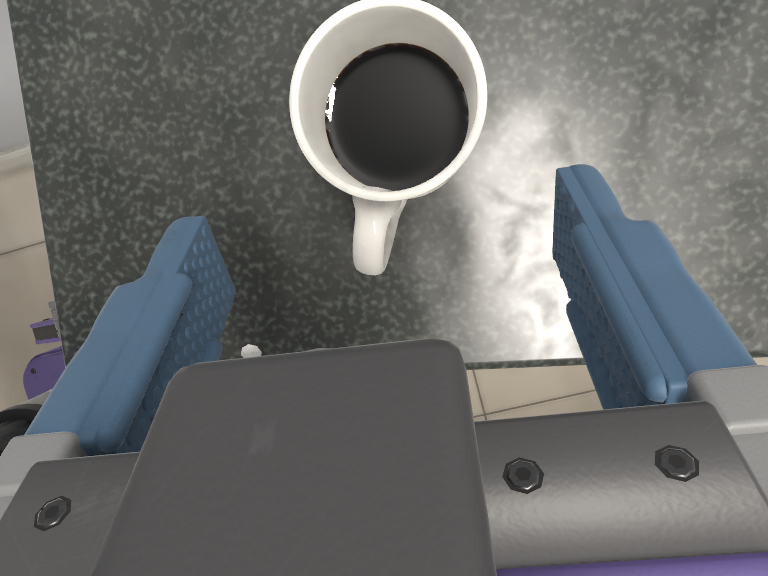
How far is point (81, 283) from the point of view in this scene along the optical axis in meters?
0.350

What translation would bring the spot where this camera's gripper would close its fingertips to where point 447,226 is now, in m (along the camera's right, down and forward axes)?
(0.037, -0.020, 0.163)

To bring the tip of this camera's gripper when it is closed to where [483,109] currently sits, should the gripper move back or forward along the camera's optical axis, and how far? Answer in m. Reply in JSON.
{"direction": "forward", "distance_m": 0.061}

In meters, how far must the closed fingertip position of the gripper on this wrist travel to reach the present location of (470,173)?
0.173

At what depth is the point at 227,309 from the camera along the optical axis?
0.530ft

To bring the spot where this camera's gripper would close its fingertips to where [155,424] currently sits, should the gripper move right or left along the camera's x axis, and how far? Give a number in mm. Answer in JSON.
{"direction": "left", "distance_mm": 22}

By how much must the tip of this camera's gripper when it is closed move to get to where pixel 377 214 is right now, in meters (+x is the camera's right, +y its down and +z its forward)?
(-0.002, -0.016, 0.082)

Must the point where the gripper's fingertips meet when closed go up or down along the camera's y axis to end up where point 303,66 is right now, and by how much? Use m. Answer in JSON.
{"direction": "up", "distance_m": 0.074}

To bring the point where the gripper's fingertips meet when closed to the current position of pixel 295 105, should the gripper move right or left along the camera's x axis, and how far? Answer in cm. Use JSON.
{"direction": "left", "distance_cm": 3.6}

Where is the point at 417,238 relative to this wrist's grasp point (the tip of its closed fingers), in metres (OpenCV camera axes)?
(0.020, -0.014, 0.166)

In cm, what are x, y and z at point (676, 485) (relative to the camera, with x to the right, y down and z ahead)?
(3.3, 2.2, 6.3)

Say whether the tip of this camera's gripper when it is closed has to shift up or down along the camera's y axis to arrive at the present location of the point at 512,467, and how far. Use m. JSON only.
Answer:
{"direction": "down", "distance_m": 0.037}

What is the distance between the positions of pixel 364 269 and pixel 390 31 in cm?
10.7

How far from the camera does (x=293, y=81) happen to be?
0.224 m

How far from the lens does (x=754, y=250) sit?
1.002 ft

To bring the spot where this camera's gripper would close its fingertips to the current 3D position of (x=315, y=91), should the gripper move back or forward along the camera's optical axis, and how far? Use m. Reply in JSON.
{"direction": "forward", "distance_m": 0.091}

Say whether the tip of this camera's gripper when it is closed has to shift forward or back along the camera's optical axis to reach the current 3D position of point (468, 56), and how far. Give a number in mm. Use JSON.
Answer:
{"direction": "forward", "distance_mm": 60}

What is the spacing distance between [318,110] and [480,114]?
0.081 metres

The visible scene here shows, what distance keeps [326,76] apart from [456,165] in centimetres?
8.0

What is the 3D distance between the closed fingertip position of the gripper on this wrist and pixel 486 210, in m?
0.173
